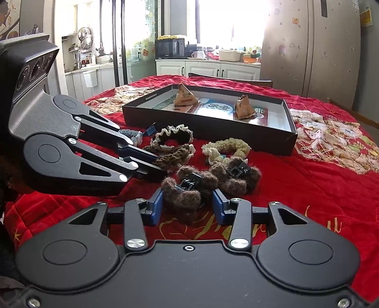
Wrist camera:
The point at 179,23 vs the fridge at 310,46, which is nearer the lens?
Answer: The fridge at 310,46
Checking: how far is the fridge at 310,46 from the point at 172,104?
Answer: 136.9 cm
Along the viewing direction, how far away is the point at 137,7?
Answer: 170.7 cm
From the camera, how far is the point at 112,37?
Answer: 156.9 cm
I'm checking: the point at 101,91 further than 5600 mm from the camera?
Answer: No
